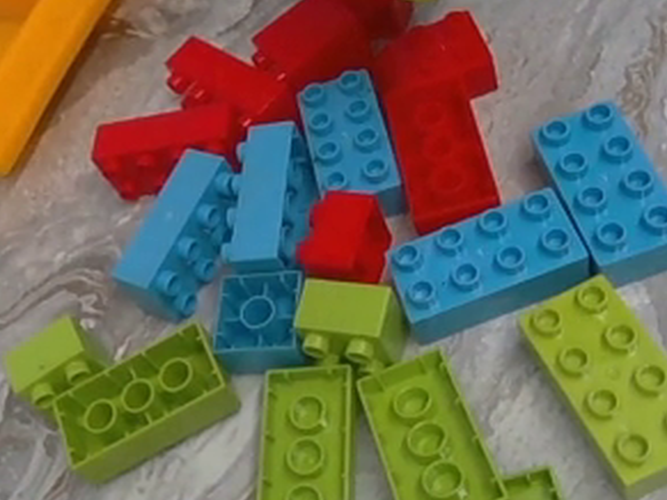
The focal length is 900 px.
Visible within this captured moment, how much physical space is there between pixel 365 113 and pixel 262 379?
11.3 cm

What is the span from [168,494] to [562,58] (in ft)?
0.77

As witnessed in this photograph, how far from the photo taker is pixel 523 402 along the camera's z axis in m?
0.31

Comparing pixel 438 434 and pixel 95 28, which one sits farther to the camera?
pixel 95 28

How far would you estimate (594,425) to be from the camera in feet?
0.92

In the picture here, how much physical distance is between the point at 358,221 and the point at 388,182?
0.03 m

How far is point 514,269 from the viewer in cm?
31.1

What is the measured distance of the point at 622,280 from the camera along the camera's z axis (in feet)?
1.04

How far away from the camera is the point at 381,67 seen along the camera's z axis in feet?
1.25

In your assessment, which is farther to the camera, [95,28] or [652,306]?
[95,28]

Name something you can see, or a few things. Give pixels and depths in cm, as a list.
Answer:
- blue bricks [507, 258]: 31.6 cm
- green bricks [416, 475]: 28.9 cm

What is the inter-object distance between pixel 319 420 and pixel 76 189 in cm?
18.2

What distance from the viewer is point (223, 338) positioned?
329 millimetres

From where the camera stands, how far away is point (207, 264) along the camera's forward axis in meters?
0.36

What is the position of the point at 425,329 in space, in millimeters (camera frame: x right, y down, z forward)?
(31, 28, 319)

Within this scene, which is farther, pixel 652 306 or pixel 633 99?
pixel 633 99

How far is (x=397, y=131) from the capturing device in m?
0.36

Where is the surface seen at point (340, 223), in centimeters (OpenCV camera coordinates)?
(0.2, -1.0, 32.7)
